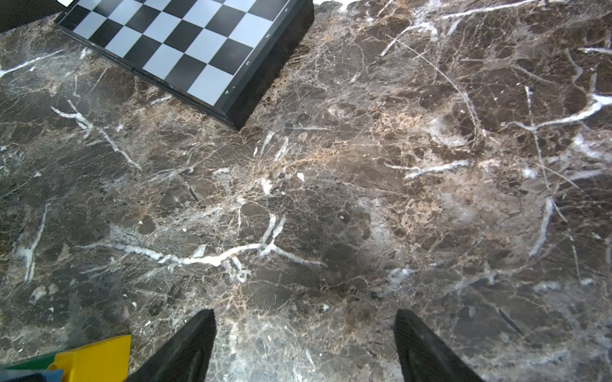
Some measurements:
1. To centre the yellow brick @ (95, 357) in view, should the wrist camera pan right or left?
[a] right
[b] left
b
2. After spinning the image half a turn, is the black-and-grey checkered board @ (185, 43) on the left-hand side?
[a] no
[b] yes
a
